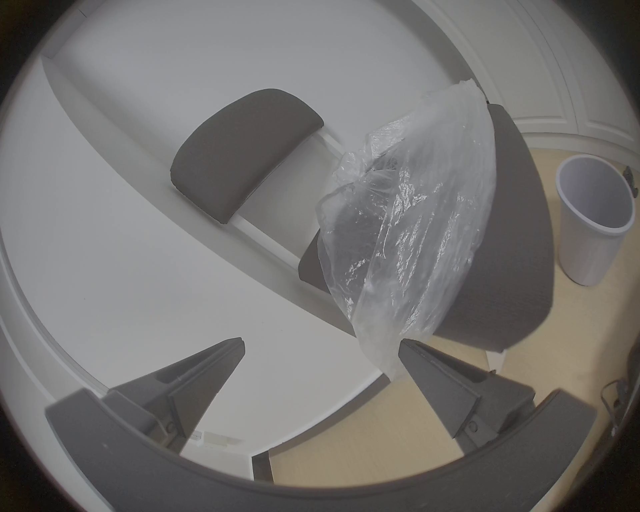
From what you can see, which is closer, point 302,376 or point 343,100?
point 302,376

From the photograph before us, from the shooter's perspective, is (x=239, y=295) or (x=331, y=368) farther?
(x=331, y=368)

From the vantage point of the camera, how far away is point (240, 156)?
1.001 ft

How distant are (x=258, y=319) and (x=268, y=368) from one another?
0.408ft

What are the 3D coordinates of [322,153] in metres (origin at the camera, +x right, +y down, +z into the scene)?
(0.008, -0.306, 0.464)

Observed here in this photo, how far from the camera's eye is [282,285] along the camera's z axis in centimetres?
29.4

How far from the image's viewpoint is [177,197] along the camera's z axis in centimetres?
25.3

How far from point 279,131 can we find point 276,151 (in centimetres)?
5.7

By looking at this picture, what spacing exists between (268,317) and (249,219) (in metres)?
0.292

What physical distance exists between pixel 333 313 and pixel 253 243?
22.5cm

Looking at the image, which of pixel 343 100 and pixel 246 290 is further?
pixel 343 100

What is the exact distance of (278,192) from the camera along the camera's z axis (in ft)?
1.502

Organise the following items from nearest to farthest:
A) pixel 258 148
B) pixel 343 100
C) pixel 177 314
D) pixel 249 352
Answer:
1. pixel 177 314
2. pixel 249 352
3. pixel 258 148
4. pixel 343 100

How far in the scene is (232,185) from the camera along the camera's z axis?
0.997ft

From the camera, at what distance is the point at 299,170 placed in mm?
459

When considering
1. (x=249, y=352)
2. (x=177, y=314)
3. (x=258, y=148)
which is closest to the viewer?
(x=177, y=314)

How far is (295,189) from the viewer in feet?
1.548

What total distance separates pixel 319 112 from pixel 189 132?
0.387m

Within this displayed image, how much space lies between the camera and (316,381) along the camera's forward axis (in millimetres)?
346

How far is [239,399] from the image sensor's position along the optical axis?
302 millimetres

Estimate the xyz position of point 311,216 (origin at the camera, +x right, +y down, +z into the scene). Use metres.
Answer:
(-0.026, -0.122, 0.510)

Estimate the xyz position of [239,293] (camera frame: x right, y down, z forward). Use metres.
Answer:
(-0.121, 0.055, 0.240)

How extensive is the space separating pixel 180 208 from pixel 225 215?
0.089 m
